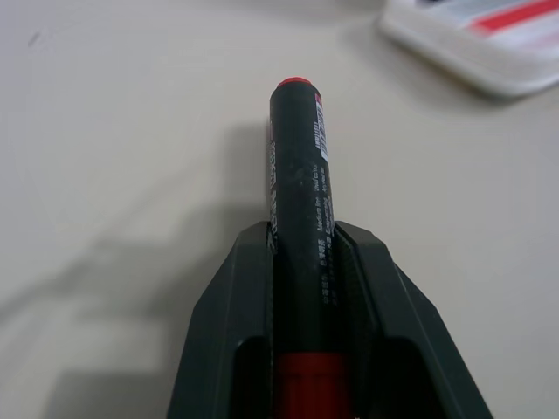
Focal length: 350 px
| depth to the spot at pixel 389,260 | 71 mm |
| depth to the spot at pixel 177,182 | 125 mm |
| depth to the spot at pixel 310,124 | 111 mm |
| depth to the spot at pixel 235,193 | 124 mm |
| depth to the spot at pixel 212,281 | 68 mm |
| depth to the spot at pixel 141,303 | 99 mm |
